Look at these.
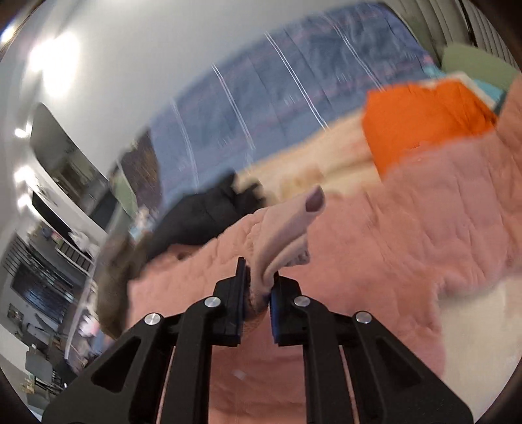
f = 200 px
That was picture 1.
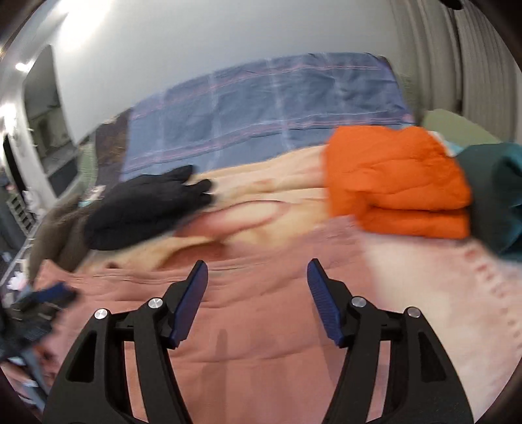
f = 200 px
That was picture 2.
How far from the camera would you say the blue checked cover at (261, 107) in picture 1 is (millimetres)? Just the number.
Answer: 812
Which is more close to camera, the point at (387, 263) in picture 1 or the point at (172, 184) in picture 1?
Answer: point at (387, 263) in picture 1
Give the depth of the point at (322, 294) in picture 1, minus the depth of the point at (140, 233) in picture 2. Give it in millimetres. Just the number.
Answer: -99
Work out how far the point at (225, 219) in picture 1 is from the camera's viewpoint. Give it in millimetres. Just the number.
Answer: 358
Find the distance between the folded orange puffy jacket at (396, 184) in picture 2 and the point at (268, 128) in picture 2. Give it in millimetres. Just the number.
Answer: 718
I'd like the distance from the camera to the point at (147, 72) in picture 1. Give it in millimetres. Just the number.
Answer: 904
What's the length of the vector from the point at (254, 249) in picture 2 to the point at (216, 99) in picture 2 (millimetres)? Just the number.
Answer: 890
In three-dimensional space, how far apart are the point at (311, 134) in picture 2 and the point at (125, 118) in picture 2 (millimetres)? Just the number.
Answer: 1096
